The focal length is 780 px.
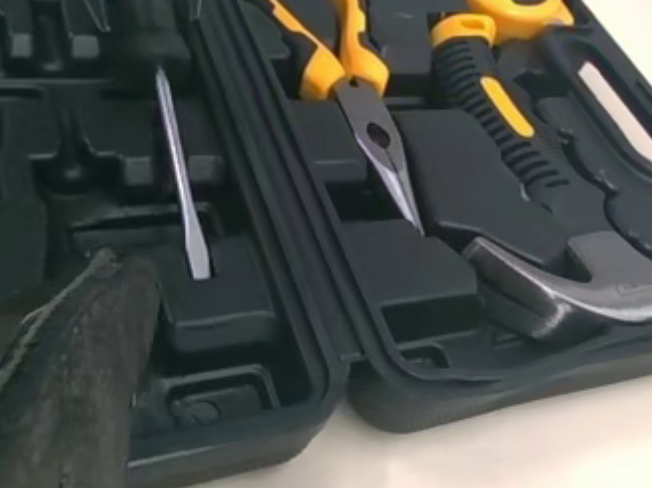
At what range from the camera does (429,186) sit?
257 millimetres

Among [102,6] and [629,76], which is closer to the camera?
[102,6]

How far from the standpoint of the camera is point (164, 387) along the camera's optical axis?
20.4cm

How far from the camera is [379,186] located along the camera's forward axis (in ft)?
0.840

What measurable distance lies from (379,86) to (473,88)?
39mm

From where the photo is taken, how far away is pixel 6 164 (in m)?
0.223

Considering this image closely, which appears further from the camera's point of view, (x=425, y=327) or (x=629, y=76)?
(x=629, y=76)

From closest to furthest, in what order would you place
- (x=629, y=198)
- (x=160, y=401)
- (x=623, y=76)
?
(x=160, y=401)
(x=629, y=198)
(x=623, y=76)

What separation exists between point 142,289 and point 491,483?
0.156 meters

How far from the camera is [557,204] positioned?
0.271 metres

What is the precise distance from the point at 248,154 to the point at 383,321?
69mm

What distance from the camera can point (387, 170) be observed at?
258 millimetres

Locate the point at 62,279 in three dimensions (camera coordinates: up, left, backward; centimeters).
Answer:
(-0.3, 2.6, -8.0)

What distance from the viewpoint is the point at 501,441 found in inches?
9.14

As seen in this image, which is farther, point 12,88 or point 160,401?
point 12,88

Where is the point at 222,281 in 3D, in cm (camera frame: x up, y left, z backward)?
(-1.0, 2.8, -21.8)

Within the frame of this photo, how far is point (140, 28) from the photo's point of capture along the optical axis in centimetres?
25.9

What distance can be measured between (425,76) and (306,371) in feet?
0.491

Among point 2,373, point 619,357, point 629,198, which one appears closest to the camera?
point 2,373

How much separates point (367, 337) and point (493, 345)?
4.4 cm

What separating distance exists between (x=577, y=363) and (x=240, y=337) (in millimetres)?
97

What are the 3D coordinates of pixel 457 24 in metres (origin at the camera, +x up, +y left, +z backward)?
(0.093, -0.056, -0.322)

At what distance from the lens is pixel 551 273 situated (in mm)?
254
